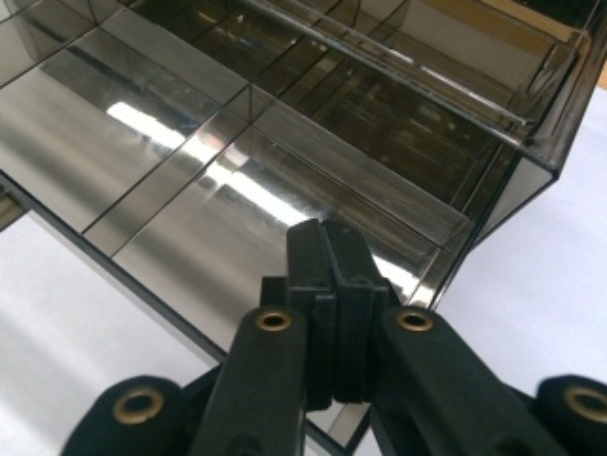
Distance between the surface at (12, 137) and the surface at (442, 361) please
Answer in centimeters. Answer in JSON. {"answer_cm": 22.8}
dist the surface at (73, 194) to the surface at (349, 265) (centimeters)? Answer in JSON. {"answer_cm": 16.1}
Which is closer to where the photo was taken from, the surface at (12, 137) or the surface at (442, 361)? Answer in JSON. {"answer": "surface at (442, 361)"}
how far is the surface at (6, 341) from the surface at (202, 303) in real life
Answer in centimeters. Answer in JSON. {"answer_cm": 7.7}
